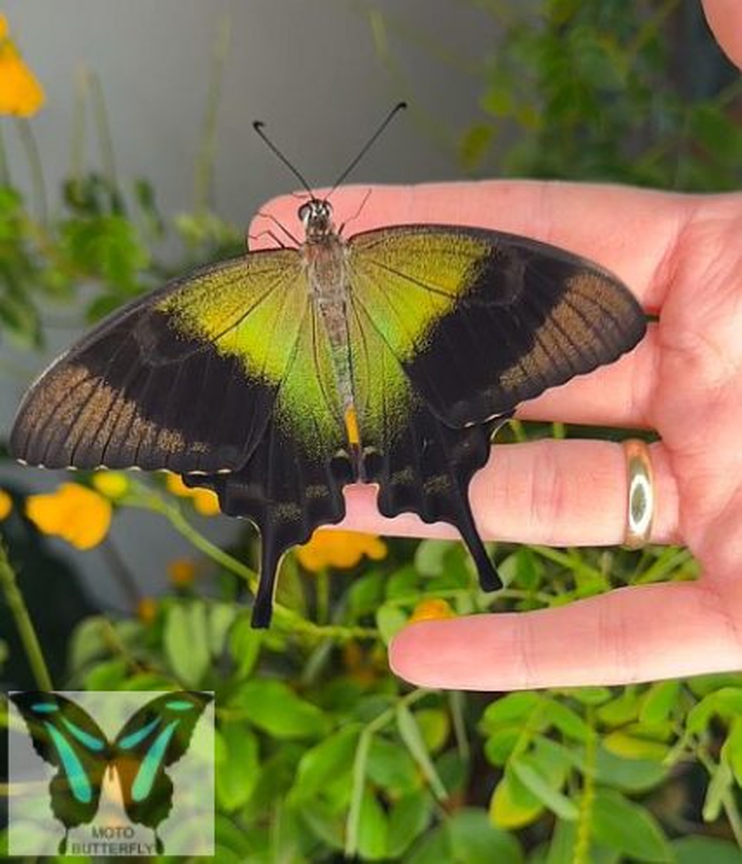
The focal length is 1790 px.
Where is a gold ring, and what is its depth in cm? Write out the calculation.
Position in the image: (639, 495)
Endpoints: (639, 439), (639, 548)
Span in pixels = 548 - 439 = 109 px
True span ≈ 2.1 cm
Distance from the camera = focal length × true span / span in pixels = 1790 × 2.1 / 109 = 34.5 cm
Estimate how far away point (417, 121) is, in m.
0.46
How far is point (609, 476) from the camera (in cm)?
34.6
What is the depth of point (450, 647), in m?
0.33
